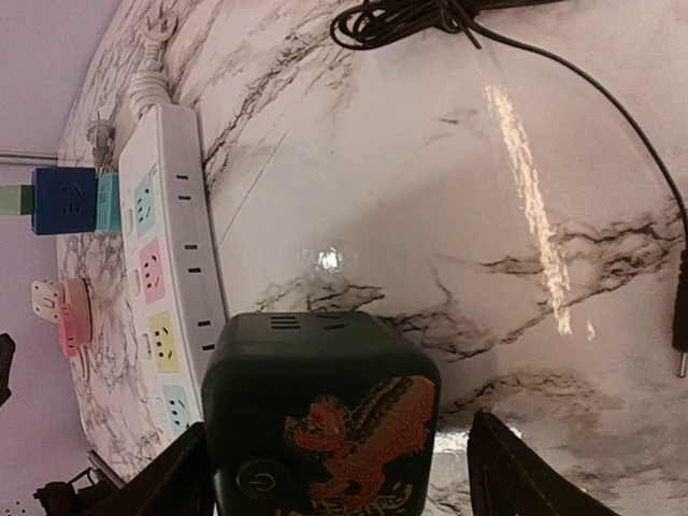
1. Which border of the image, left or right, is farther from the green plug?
right
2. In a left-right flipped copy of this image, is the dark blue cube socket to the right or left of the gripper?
right
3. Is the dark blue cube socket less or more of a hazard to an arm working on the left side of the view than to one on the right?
more
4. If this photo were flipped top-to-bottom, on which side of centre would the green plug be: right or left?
left
